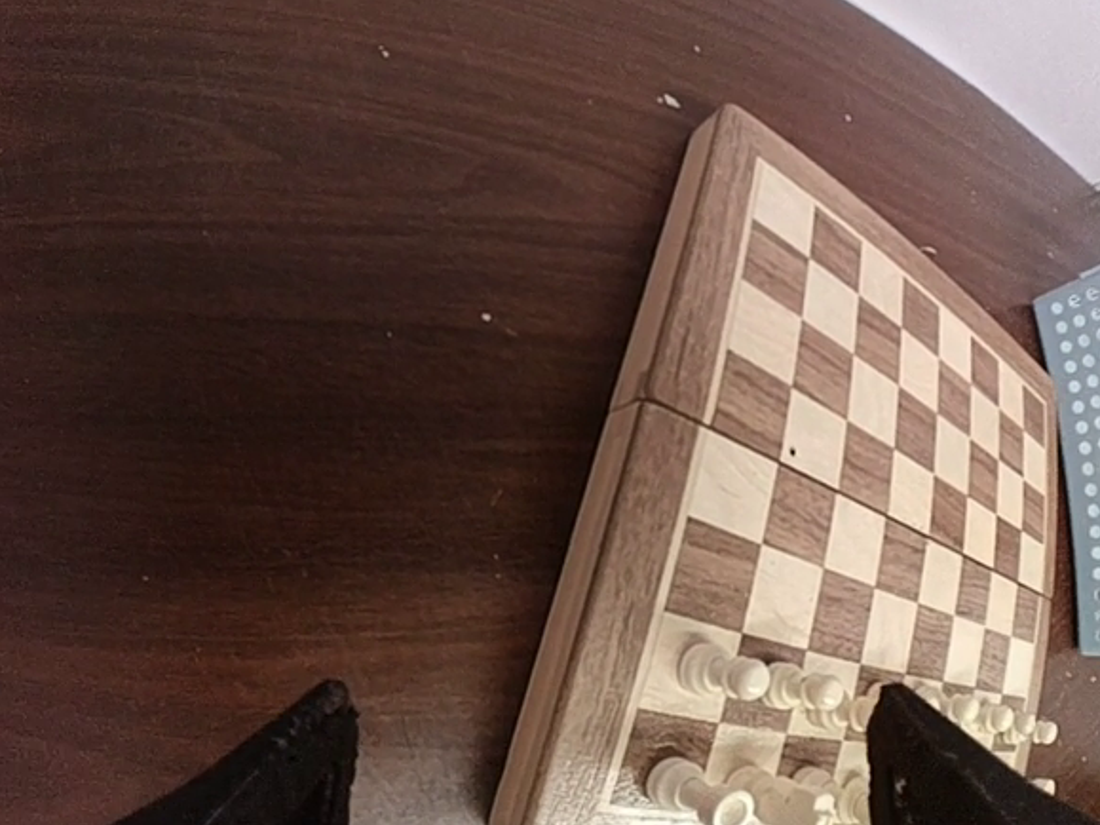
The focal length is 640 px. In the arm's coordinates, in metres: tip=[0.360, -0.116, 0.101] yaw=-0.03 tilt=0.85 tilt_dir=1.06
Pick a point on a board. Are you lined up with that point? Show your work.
Board: pixel (821, 489)
Going straight down, the gripper lands at: (464, 663)
Error right in the image ≈ 0.118 m
Error up in the image ≈ 0.057 m
Image right, in the arm's axes = (cos(yaw), sin(yaw)) = (cos(-0.03), sin(-0.03)) = (1.000, -0.030)
Image up, in the arm's axes = (-sin(yaw), cos(yaw)) = (0.030, 1.000)
Move = error right * image right + error up * image up = 0.118 * (1.000, -0.030) + 0.057 * (0.030, 1.000) = (0.120, 0.053) m
New position = tip + move = (0.360, -0.116) + (0.120, 0.053) = (0.480, -0.063) m
Distance to move = sqrt(0.120^2 + 0.053^2) = 0.131 m
Lined up (within 0.02 m)? 0.131 >= 0.02, so no
